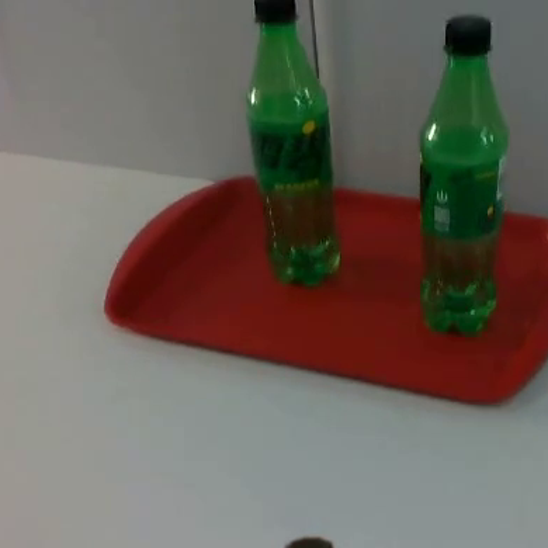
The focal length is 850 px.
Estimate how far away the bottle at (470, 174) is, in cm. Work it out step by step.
Physical size ≈ 5.7 cm
Endpoints: (420, 174), (502, 174)
Apparent size = 502 - 420 = 82 px
Depth = focal length · physical size / apparent size = 850 · 5.7 / 82 = 59.1 cm
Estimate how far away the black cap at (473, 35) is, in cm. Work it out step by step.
Physical size ≈ 2.9 cm
Endpoints: (446, 35), (491, 35)
Apparent size = 491 - 446 = 45 px
Depth = focal length · physical size / apparent size = 850 · 2.9 / 45 = 54.8 cm
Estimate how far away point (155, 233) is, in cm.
77.1
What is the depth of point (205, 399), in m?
0.642
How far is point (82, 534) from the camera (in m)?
0.548
